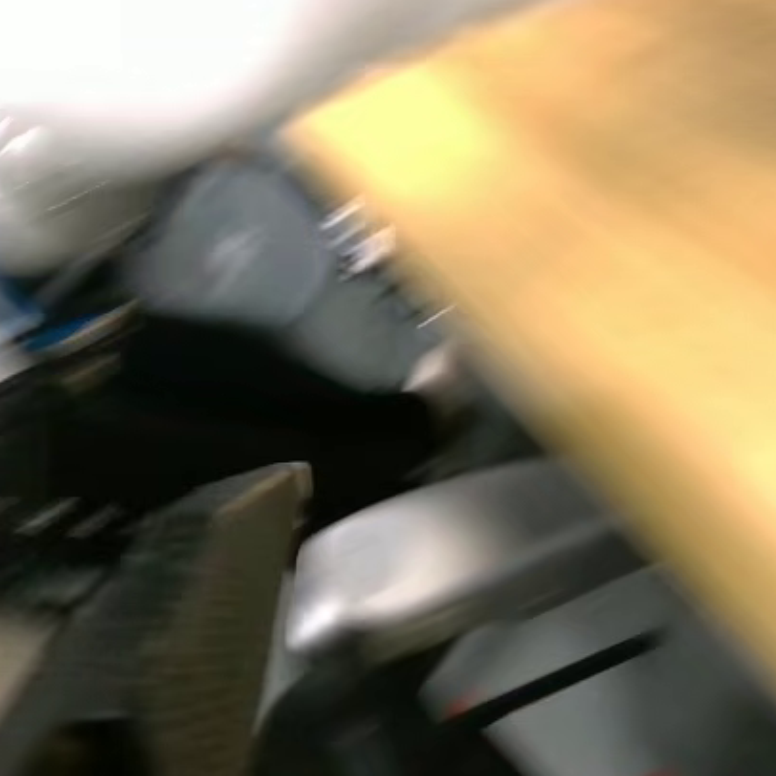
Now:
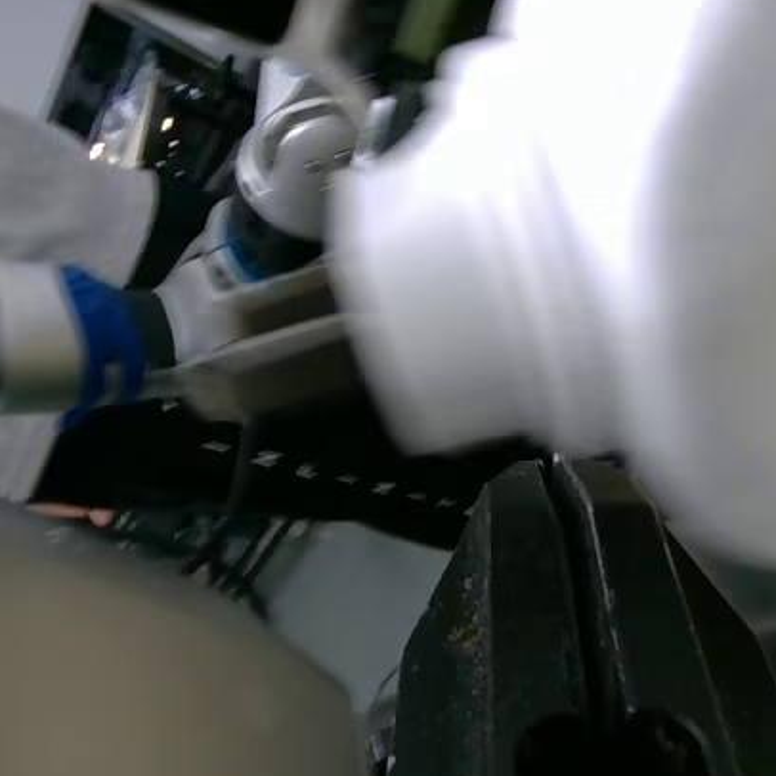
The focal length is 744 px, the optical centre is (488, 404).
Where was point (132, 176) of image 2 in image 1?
out of view
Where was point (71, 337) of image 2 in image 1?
out of view
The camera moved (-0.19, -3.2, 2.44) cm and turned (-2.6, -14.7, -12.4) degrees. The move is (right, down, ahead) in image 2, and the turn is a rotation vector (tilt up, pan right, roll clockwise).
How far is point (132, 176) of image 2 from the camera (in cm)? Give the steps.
Same point in image 1: out of view, so can't triangulate
Depth: about 71.8 cm
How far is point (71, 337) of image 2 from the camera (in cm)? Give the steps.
Same point in image 1: out of view, so can't triangulate
Depth: about 31.7 cm
